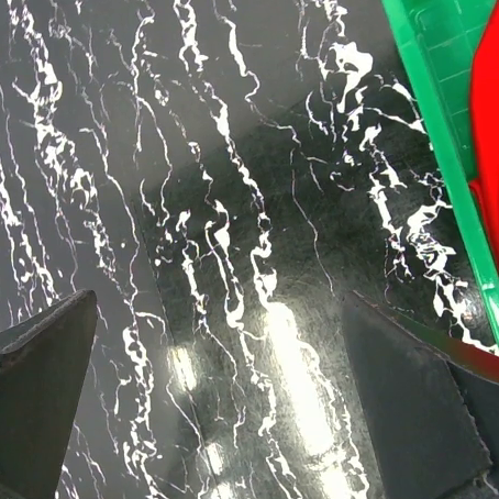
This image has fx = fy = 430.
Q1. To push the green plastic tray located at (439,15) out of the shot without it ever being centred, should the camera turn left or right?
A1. Left.

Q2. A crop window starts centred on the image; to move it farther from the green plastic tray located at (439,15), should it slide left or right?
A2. Left.

